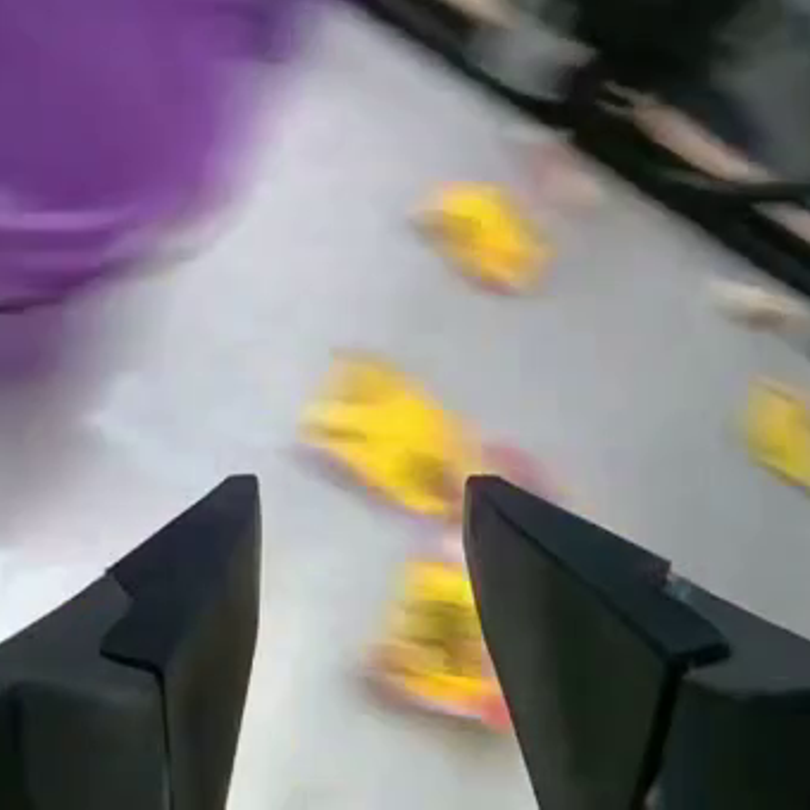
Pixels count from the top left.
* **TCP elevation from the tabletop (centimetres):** 21.1
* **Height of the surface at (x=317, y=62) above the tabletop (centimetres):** 0.0
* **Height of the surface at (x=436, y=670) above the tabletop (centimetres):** 1.8
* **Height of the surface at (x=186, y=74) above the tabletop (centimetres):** 12.4
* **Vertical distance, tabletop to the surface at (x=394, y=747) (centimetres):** 0.0
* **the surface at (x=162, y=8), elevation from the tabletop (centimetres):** 13.0
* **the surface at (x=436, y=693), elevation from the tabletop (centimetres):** 1.6
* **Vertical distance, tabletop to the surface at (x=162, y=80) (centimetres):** 11.3
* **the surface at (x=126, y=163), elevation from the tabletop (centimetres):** 7.7
